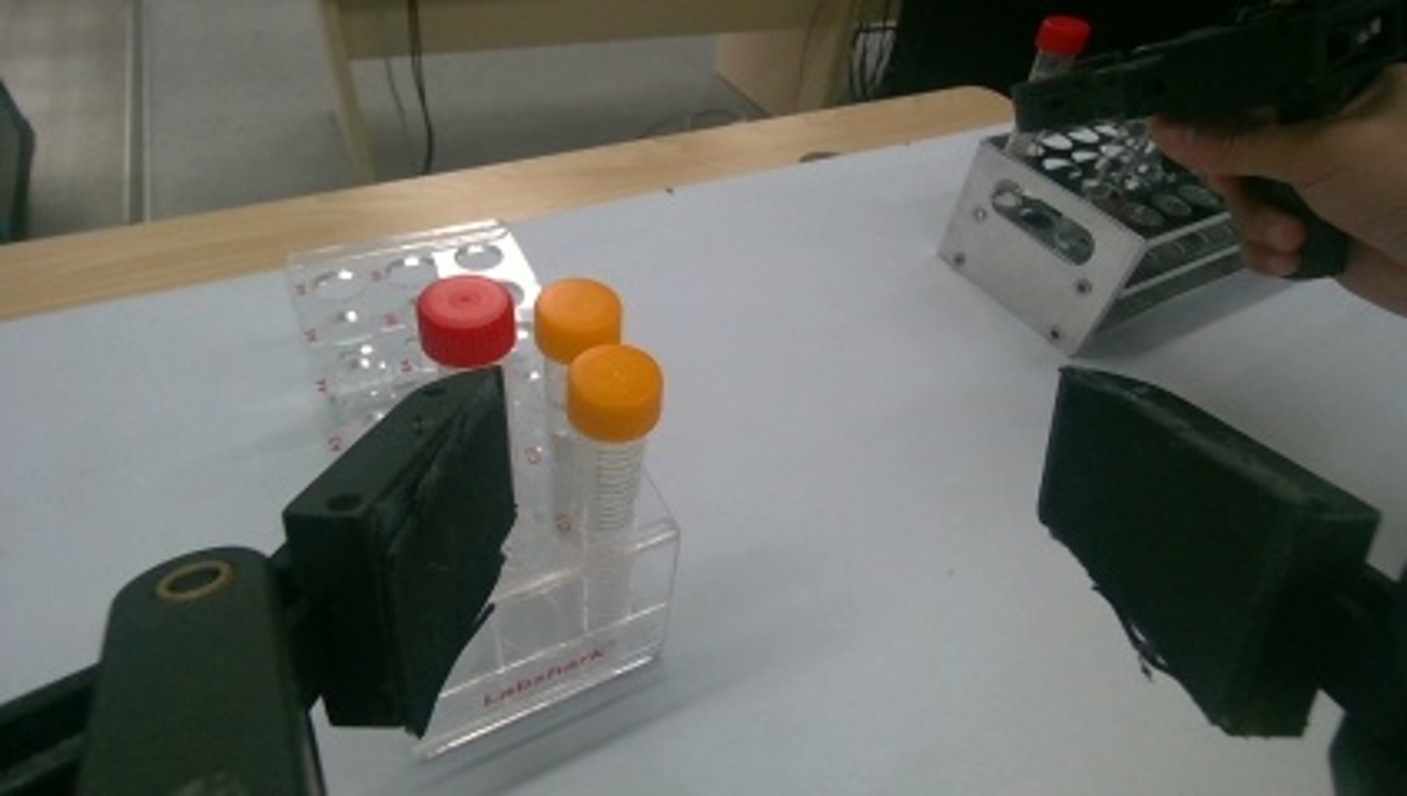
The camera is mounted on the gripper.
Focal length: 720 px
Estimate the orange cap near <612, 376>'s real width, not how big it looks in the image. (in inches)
0.8 in
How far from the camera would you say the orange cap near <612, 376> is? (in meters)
0.154 m
